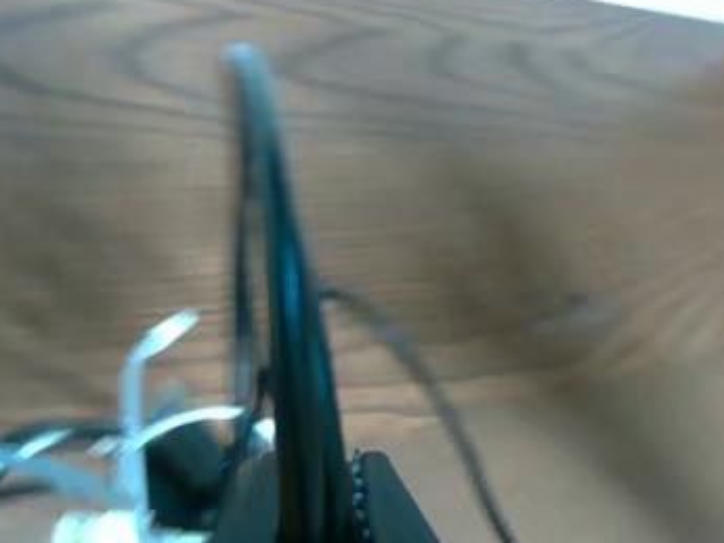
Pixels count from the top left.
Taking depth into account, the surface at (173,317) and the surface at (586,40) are 0.49 m apart.
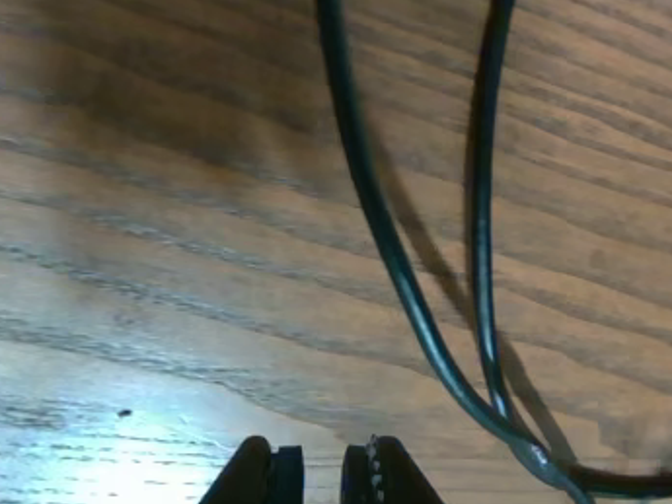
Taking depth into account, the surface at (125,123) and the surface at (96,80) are 0.01 m apart.
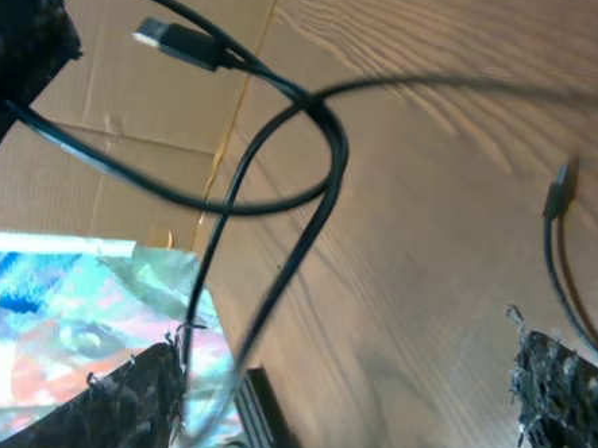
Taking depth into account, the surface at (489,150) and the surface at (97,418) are 0.31 m apart.
